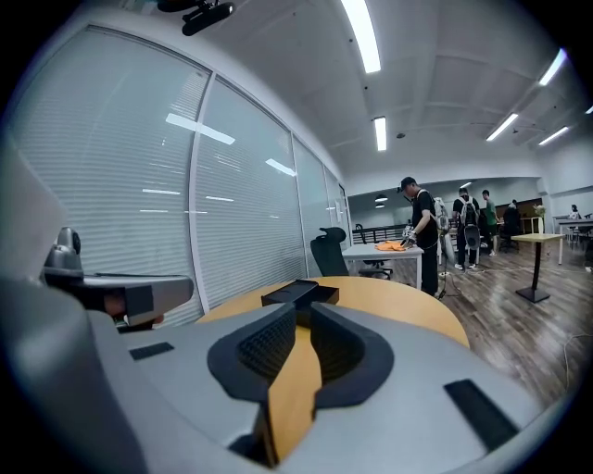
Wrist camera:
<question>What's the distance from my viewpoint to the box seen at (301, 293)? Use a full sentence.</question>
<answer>Relative to the camera, the box seen at (301, 293) sits at a depth of 0.55 meters.</answer>
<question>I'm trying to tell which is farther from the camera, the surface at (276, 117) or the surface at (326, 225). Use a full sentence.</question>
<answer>Between the surface at (276, 117) and the surface at (326, 225), the more distant from the lens is the surface at (326, 225).</answer>
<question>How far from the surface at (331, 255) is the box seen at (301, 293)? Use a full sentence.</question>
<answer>Measured point to point, the box seen at (301, 293) and the surface at (331, 255) are 0.70 meters apart.</answer>
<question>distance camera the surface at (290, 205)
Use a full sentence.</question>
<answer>The distance between the lens and the surface at (290, 205) is 1.37 meters.</answer>
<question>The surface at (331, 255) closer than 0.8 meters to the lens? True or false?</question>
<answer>False.</answer>
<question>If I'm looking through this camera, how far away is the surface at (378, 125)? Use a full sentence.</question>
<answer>The camera depth at the surface at (378, 125) is 2.00 meters.</answer>
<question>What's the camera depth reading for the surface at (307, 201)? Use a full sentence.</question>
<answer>The surface at (307, 201) sits 1.69 meters from the camera.</answer>
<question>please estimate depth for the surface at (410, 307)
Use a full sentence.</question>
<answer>The surface at (410, 307) has a depth from the camera of 0.39 meters.</answer>
